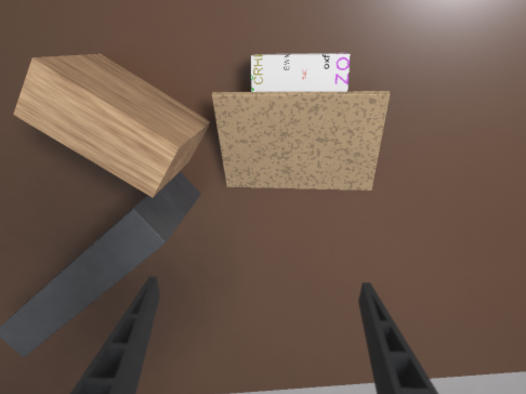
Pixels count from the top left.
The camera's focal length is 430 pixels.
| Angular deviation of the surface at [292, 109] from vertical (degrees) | 64° |
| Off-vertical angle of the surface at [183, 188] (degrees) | 0° |
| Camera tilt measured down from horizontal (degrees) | 69° |
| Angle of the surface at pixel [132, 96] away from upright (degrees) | 0° |
